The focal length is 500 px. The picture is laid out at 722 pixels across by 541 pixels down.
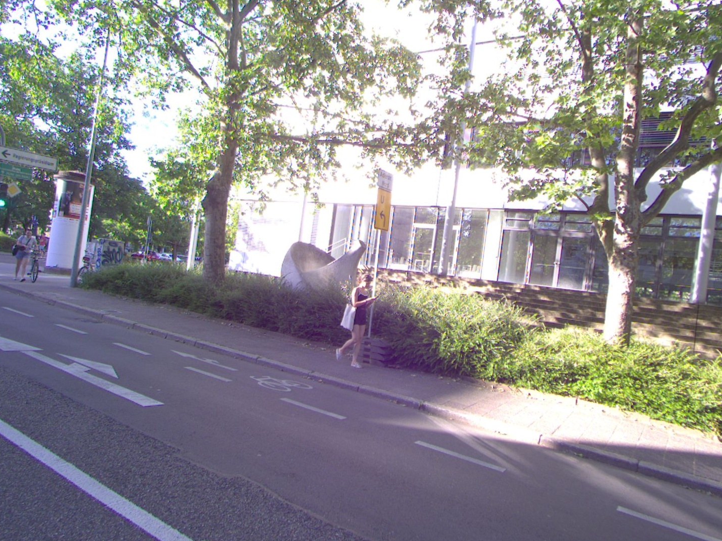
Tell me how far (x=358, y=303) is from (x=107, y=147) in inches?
1564

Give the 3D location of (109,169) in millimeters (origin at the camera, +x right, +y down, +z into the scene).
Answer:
(-20155, -7753, 40448)

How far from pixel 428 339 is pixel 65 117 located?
39.0 m

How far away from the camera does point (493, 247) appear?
898 inches

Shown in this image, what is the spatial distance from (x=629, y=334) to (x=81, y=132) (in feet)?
146

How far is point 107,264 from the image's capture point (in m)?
17.2

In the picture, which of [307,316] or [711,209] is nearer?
[307,316]

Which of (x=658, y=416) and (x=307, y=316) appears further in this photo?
(x=307, y=316)

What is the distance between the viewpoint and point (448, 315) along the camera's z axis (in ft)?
30.6

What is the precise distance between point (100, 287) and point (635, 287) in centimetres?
1459

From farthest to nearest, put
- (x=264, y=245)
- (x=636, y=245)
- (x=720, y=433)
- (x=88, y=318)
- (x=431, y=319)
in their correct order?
(x=264, y=245), (x=88, y=318), (x=431, y=319), (x=636, y=245), (x=720, y=433)

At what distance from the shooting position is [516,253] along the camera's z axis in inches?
895

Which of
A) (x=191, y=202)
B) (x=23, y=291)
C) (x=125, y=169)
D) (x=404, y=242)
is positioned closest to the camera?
(x=23, y=291)

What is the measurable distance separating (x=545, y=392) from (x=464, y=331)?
1.67 meters

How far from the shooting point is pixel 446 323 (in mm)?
9113

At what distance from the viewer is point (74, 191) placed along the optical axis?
20957 mm

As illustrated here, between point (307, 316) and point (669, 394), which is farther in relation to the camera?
point (307, 316)

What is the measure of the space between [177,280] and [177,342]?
4685mm

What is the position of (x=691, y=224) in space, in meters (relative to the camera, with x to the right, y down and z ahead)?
(14.75, -1.97, 21.79)

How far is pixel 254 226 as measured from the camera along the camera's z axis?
3045 centimetres

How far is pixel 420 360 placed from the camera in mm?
9042

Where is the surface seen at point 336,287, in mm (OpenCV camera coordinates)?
(-517, 342, 10475)

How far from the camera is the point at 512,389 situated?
26.5 ft
